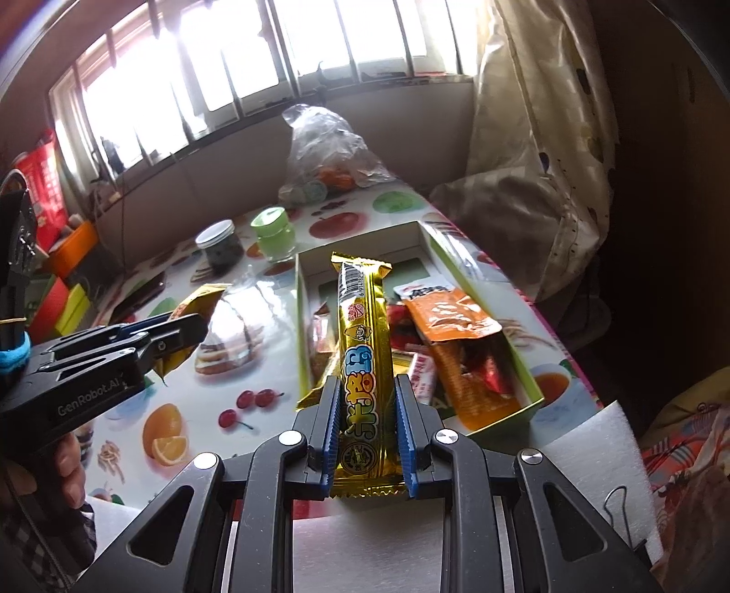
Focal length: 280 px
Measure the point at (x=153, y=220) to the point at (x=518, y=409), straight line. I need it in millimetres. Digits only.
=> 824
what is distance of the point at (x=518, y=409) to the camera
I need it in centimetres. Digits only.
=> 16.6
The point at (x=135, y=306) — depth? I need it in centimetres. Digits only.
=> 40.3
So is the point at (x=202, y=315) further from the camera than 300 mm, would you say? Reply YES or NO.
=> NO
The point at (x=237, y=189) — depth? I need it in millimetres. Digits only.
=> 580
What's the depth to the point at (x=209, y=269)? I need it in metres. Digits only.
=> 0.426
